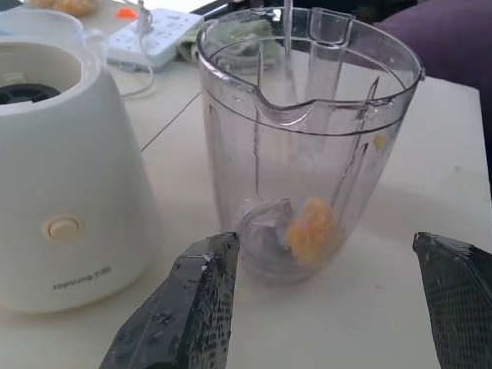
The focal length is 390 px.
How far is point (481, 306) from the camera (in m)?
0.068
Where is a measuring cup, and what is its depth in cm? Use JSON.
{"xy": [301, 141], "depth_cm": 20.2}
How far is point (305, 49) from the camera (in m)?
0.273
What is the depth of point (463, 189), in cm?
44.1
